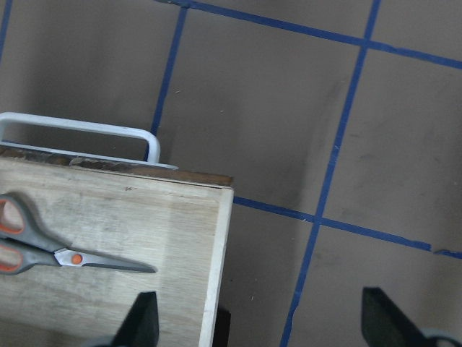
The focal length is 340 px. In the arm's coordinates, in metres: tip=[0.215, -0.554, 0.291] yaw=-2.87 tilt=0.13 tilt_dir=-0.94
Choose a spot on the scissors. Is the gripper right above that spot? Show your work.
Scissors: at (26, 247)
Where the gripper would land: (253, 220)
Offset right in the image ≈ -0.235 m
Offset up in the image ≈ -0.008 m
Image right, in the arm's axes = (cos(yaw), sin(yaw)) = (cos(-2.87), sin(-2.87)) = (-0.963, -0.268)
Image up, in the arm's axes = (-sin(yaw), cos(yaw)) = (0.268, -0.963)
Move = offset right · image right + offset up · image up = -0.235 · (-0.963, -0.268) + (-0.008) · (0.268, -0.963) = (0.224, 0.071) m
Target = tip + move = (0.215, -0.554) + (0.224, 0.071) = (0.439, -0.483) m
Length of the move = √(0.224² + 0.071²) = 0.235 m
Lined up (within 0.02 m)? 0.235 ≥ 0.02, so no
